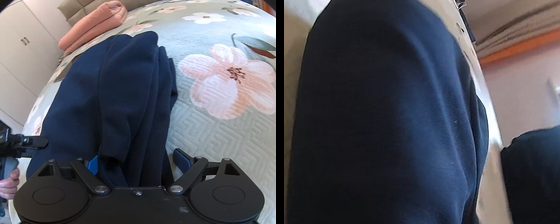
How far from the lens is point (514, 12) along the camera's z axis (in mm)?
1997

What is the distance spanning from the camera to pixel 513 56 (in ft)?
6.566

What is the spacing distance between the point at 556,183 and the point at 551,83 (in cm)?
116.5

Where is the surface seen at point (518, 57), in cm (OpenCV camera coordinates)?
(74.5, -45.1, 199.7)

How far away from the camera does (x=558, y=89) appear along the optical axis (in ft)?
5.887

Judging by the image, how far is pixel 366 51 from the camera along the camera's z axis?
15.9 cm

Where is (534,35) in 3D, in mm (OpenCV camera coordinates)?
(843, -604, 1857)

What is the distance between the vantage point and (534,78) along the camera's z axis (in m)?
1.902

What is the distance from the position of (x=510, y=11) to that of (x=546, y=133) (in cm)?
139.7

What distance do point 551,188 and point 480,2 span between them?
5.259 feet

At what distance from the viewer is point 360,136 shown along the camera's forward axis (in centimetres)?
14.3

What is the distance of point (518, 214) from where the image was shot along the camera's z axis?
92.0cm

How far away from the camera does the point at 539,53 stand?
6.336 feet

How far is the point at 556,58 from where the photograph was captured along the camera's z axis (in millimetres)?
1858

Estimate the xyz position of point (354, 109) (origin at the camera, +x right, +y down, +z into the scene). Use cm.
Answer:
(-3.7, -0.2, 14.7)

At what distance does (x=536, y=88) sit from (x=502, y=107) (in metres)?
0.300
